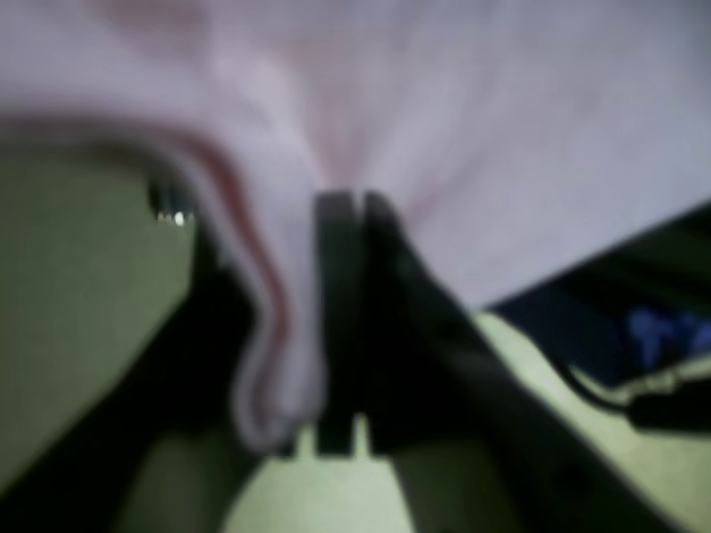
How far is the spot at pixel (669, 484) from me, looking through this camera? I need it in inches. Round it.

Close to 57 inches.

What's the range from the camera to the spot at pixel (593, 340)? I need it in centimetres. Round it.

That's 30 centimetres.

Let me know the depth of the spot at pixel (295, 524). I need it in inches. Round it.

About 43 inches from the camera.

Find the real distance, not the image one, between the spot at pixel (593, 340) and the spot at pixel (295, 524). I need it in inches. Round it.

Around 36 inches, point to point.

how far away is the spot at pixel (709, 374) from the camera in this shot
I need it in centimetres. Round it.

The spot at pixel (709, 374) sits about 29 centimetres away.

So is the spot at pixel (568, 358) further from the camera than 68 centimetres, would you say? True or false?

False.

